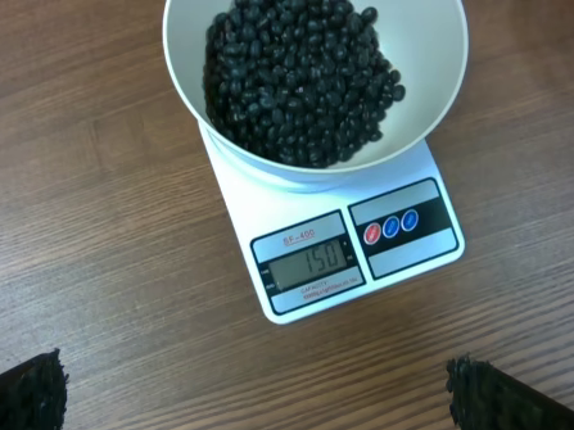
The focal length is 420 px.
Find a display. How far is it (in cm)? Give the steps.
Pixel: (299, 268)
Edges: (274, 277), (341, 252)
Size in the image = sqrt((341 - 274)^2 + (277 - 252)^2) = 72 px
Physical size ≈ 5.0 cm
Distance = focal length * physical size / size in the image = 420 * 5.0 / 72 = 29.2 cm
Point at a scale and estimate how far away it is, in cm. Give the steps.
Pixel: (342, 238)
Edges: (236, 228), (433, 158)
Size in the image = sqrt((433 - 236)^2 + (228 - 158)^2) = 209 px
Physical size ≈ 15.0 cm
Distance = focal length * physical size / size in the image = 420 * 15.0 / 209 = 30.1 cm
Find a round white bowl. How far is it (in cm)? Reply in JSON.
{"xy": [423, 25], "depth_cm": 26.0}
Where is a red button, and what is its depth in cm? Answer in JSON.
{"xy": [374, 230], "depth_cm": 29.3}
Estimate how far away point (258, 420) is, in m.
0.29
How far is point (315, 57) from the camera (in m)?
0.28
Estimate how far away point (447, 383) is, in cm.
29.5
